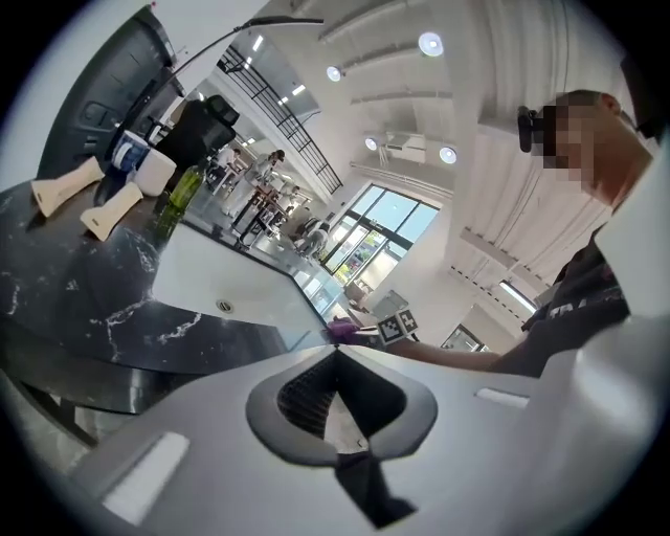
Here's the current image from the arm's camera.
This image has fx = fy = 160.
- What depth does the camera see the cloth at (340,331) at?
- ~0.46 m.
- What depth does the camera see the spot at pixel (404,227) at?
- ~4.56 m.
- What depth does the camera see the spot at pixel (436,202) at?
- ~4.11 m.
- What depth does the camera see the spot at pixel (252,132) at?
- ~3.58 m.
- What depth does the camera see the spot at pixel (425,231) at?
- ~4.09 m.
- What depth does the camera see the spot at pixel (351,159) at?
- ~5.62 m.
